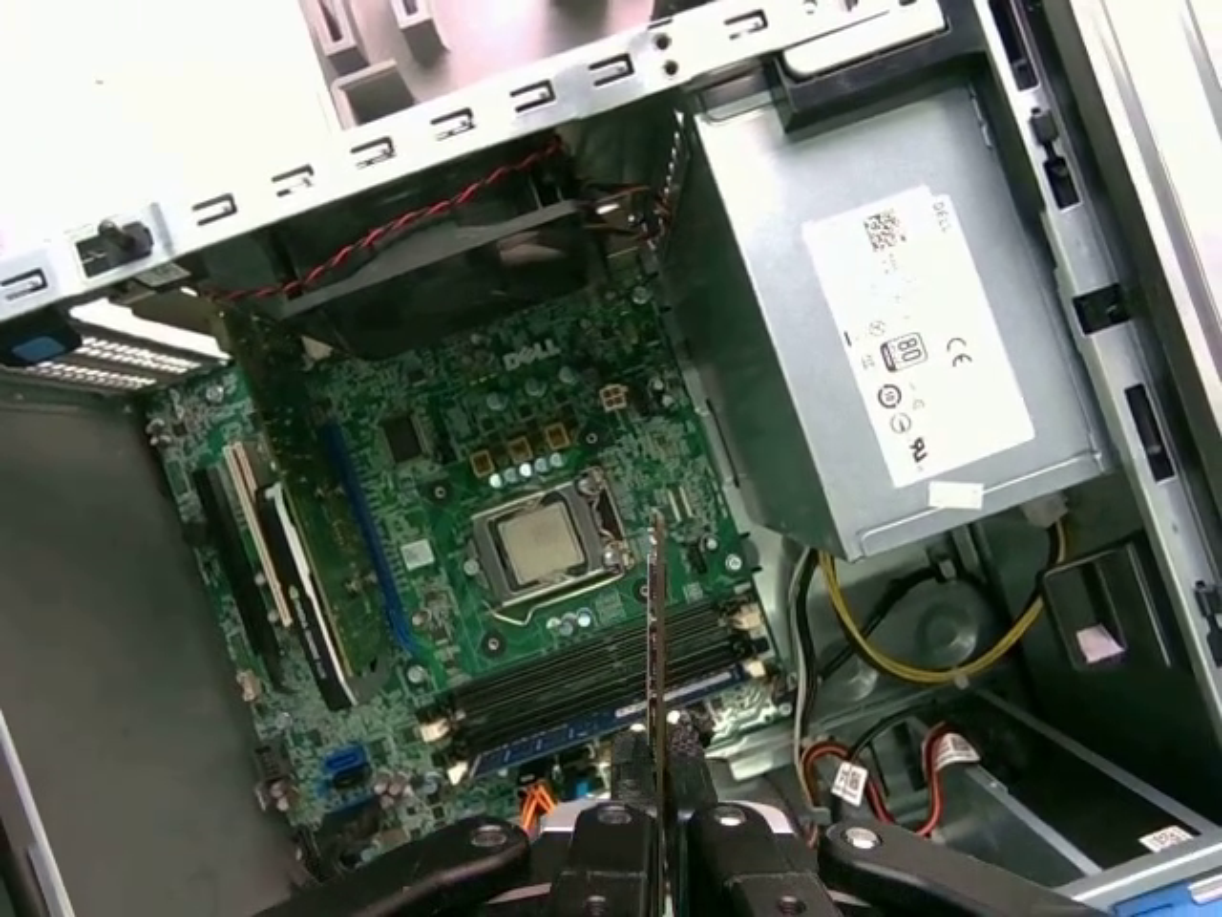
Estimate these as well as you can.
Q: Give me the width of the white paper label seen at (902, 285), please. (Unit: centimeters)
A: 4 cm
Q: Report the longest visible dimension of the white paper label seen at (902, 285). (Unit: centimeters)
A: 8 cm
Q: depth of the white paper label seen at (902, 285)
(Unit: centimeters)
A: 21 cm
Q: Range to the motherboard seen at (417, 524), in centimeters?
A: 35 cm
